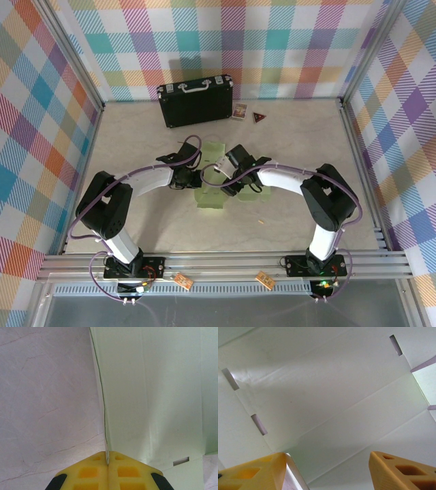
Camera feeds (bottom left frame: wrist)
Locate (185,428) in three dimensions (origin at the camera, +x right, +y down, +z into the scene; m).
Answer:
(0.076, 0.020, 0.129)

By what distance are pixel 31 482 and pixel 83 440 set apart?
0.054 metres

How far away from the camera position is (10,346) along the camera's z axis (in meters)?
0.094

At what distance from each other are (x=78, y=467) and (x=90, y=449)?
0.153ft

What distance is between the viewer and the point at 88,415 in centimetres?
11.2

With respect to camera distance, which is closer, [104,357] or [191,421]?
[104,357]

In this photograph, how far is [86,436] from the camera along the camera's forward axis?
11.3cm

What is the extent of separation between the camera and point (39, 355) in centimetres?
9.9

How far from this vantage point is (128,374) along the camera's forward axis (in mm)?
110

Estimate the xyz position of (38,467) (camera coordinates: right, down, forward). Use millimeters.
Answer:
(-56, 48, 108)

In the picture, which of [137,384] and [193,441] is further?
[193,441]

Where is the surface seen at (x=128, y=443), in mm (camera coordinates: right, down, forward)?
(18, 30, 116)

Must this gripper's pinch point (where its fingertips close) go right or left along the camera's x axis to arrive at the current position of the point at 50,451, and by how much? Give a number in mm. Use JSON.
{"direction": "left", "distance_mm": 47}

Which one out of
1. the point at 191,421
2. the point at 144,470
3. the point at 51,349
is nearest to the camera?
the point at 144,470

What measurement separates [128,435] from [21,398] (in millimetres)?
90

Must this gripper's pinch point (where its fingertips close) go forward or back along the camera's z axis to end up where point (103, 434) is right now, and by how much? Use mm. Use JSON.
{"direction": "forward", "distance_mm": 23}

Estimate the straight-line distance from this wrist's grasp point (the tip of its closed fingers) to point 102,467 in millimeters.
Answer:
24

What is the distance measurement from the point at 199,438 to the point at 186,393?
50mm

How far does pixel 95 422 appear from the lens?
11.3 centimetres

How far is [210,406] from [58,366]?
0.148 meters

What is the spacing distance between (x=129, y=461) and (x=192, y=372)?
0.105m

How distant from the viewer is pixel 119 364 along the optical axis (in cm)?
10.8

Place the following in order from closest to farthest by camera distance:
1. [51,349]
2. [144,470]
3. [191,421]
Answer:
[144,470] → [51,349] → [191,421]

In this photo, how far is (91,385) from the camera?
0.109m

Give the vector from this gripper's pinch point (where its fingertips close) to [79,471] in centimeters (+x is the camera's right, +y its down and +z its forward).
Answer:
(-1.5, -0.3, -2.5)

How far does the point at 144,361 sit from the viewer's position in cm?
11.2

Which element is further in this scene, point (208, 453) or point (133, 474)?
point (208, 453)
